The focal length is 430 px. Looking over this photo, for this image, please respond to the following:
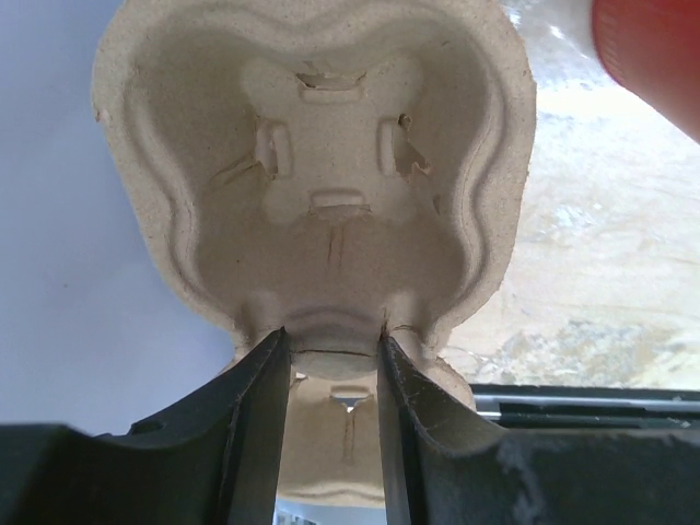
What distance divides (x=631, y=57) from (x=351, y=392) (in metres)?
0.174

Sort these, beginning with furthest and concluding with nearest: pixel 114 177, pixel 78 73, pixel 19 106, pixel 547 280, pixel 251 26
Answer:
pixel 547 280, pixel 114 177, pixel 78 73, pixel 19 106, pixel 251 26

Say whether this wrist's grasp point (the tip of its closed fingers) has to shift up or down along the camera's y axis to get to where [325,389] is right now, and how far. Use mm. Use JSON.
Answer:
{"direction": "down", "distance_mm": 23}

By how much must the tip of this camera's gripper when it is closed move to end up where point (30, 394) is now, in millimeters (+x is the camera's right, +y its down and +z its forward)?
(-132, 31, 33)

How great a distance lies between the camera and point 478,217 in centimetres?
11.2

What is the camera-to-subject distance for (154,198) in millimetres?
112

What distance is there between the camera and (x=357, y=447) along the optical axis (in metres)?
0.159

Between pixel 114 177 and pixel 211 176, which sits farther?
pixel 114 177

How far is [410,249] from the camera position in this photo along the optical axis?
0.139 metres

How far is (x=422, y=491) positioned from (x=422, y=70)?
0.100 m

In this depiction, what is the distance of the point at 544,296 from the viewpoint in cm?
31.2

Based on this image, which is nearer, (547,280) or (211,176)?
(211,176)

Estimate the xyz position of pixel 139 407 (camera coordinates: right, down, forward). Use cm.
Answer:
(-13.3, 8.6, 25.8)

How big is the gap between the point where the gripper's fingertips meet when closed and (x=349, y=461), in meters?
0.050

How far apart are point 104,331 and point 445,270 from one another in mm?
191

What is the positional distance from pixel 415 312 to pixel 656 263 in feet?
0.777

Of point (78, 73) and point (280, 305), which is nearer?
point (280, 305)

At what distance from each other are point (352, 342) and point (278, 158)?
66 millimetres

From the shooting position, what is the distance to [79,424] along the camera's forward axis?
0.210m

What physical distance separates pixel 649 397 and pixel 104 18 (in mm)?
486

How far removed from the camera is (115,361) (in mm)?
234

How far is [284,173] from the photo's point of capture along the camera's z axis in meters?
0.145

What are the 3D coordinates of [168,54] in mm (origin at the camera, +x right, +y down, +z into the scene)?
(-44, -49, 98)

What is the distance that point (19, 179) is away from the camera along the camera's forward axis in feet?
0.562

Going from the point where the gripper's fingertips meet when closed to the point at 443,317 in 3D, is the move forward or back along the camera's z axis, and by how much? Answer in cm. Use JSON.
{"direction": "back", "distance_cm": 1.9}

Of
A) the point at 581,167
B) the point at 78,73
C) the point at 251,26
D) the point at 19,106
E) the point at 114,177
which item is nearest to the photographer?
the point at 251,26

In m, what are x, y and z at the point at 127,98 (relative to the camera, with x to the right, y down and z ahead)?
(-0.053, -0.039, 0.097)
